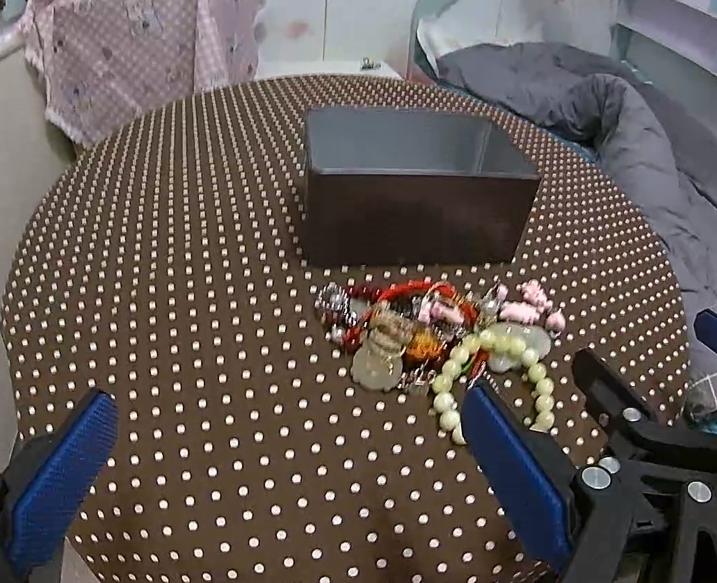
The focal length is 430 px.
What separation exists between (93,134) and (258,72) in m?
0.736

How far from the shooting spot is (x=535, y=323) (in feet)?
0.803

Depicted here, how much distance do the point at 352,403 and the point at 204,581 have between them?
0.104 metres

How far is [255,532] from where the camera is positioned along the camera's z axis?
0.149m

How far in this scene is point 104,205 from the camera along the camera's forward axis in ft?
0.938

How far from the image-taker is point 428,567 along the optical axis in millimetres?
145

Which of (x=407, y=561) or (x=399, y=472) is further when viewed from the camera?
(x=399, y=472)

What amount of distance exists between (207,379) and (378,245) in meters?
0.122

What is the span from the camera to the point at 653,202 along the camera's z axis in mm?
723

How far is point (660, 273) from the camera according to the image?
295mm

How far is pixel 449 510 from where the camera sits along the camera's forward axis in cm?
16.5

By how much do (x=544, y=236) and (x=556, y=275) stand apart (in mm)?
42

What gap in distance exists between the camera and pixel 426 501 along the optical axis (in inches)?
6.54

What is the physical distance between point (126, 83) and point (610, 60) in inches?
71.58

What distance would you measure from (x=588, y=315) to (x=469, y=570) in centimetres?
17.6

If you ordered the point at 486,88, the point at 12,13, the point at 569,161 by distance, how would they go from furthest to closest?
the point at 486,88, the point at 12,13, the point at 569,161

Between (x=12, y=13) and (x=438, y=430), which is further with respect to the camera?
(x=12, y=13)

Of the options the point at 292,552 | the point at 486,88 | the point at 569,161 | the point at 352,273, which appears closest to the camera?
the point at 292,552

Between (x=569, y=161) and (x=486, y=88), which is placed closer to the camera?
(x=569, y=161)

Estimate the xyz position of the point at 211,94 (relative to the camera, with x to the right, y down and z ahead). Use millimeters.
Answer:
(-169, -236, 453)

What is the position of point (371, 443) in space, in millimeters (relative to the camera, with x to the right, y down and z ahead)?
(7, 67, 184)

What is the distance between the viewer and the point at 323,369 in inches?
8.24

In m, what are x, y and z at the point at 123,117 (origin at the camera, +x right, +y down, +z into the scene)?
(-0.583, -0.442, 0.908)
